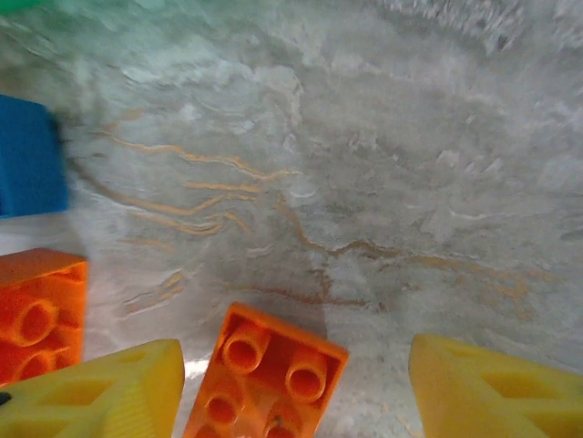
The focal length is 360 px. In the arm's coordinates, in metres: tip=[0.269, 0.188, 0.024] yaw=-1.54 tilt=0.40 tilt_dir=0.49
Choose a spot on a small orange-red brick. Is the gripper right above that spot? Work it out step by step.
Small orange-red brick: pixel (269, 374)
Going straight down, the gripper lands at: (297, 352)
Offset right in the image ~ -0.008 m
Offset up in the image ~ -0.007 m
Image right, in the arm's axes = (cos(yaw), sin(yaw)) = (cos(-1.54), sin(-1.54)) = (0.031, -1.000)
Image up, in the arm's axes = (-sin(yaw), cos(yaw)) = (1.000, 0.031)
Move = offset right * image right + offset up * image up = -0.008 * (0.031, -1.000) + (-0.007) * (1.000, 0.031) = (-0.007, 0.008) m
New position = tip + move = (0.269, 0.188) + (-0.007, 0.008) = (0.262, 0.196) m
Distance to move = sqrt((-0.007)**2 + 0.008**2) = 0.011 m
Lined up (within 0.02 m)? 0.011 < 0.02, so yes
